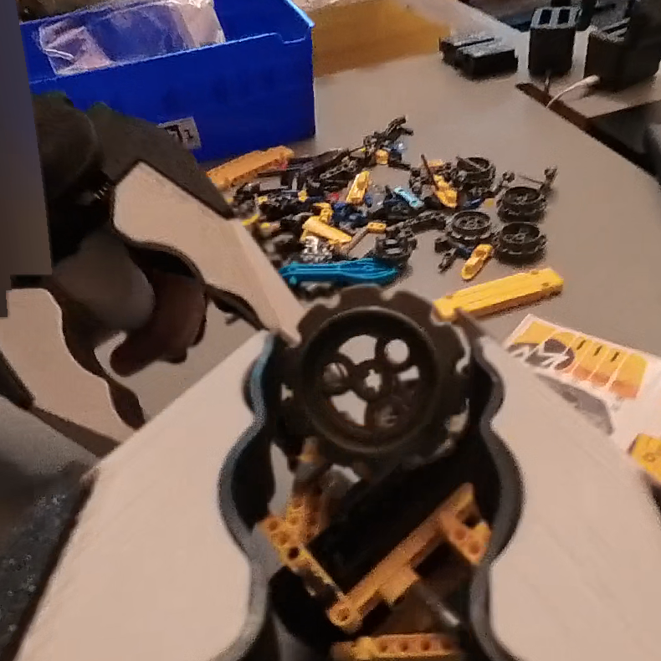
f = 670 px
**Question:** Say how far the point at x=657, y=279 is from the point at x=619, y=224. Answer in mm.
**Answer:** 76 millimeters

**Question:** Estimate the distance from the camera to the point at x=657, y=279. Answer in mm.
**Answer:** 454 millimeters

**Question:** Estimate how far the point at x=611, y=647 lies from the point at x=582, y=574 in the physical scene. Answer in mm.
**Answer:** 10 millimeters

